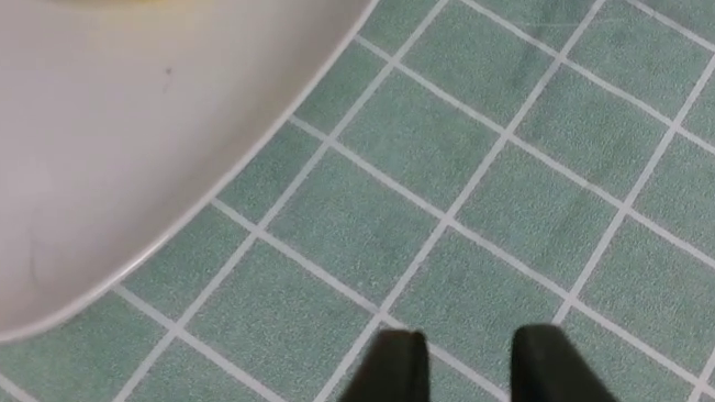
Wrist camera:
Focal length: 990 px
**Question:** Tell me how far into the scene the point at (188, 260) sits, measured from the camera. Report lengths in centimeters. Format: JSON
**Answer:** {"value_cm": 32.7}

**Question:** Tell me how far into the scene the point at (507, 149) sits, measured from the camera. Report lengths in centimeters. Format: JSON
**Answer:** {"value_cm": 34.8}

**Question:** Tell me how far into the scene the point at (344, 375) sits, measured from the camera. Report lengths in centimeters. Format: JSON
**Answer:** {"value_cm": 31.3}

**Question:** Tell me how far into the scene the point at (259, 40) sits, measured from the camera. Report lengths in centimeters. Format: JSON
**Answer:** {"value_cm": 35.3}

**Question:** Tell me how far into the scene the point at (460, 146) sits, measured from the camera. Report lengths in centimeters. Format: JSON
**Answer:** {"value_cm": 34.7}

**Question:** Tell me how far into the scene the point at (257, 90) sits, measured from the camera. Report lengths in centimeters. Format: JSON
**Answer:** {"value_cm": 34.3}

